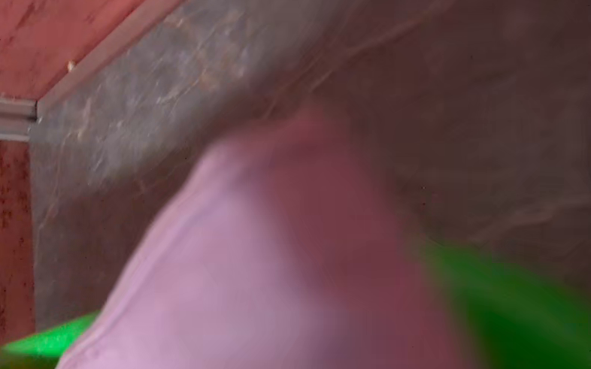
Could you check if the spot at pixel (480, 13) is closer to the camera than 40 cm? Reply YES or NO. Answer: YES
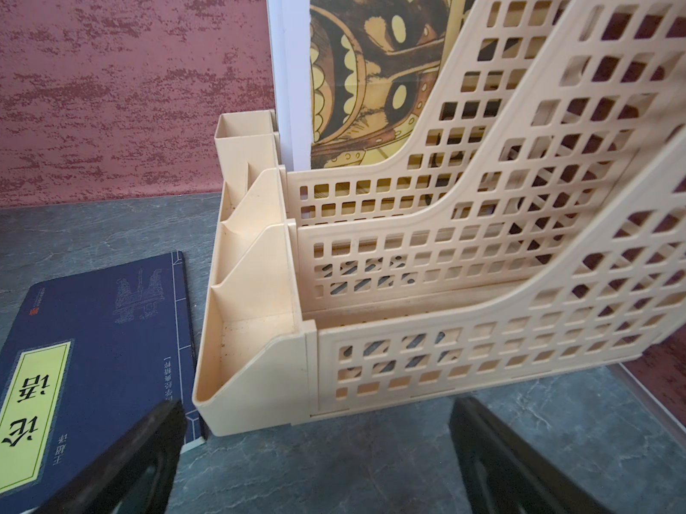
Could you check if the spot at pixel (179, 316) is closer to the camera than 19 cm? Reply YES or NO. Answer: NO
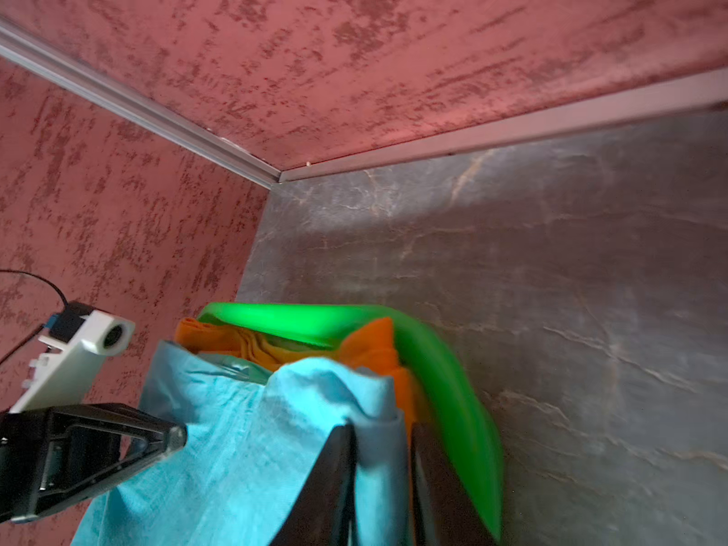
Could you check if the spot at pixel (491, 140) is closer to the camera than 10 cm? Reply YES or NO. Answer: NO
